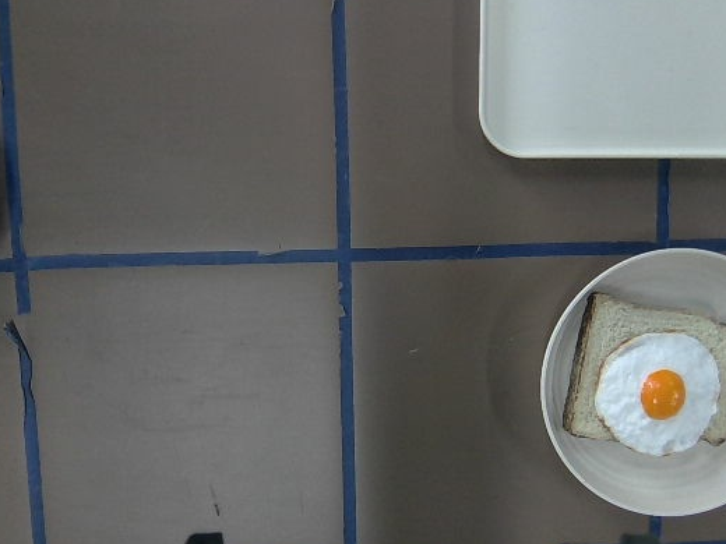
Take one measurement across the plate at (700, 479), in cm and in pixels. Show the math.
Real span: about 19.9 cm
Opposite edges: (674, 248), (674, 515)
Span in pixels = 515 - 248 = 267 px
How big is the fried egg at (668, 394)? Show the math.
Real span: about 9.2 cm
Opposite edges: (596, 394), (718, 394)
Span in pixels = 718 - 596 = 122 px
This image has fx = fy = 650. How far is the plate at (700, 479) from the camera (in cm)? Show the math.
Distance from the camera = focal length * real span / span in pixels = 650 * 19.9 / 267 = 48.4 cm
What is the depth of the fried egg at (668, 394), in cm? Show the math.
Distance from the camera = focal length * real span / span in pixels = 650 * 9.2 / 122 = 49.0 cm
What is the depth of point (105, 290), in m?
0.483
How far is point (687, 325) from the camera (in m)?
0.476
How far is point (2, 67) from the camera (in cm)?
46.6
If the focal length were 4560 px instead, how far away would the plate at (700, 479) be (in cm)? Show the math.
Distance from the camera = focal length * real span / span in pixels = 4560 * 19.9 / 267 = 339.9 cm
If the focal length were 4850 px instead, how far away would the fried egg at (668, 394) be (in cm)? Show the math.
Distance from the camera = focal length * real span / span in pixels = 4850 * 9.2 / 122 = 365.7 cm
